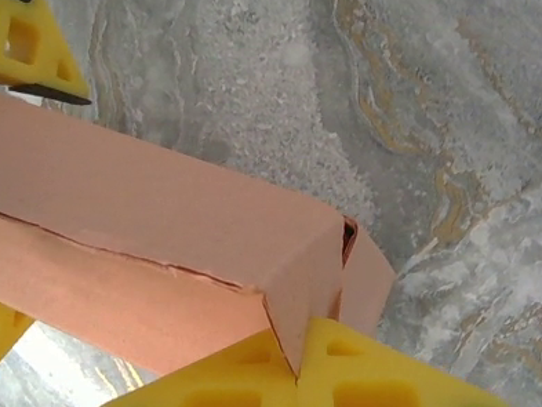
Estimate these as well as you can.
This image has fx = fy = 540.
What left/right and up/down correction puts the paper box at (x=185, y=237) dead ahead of the jaws? It needs 18 mm to the left and 23 mm up.
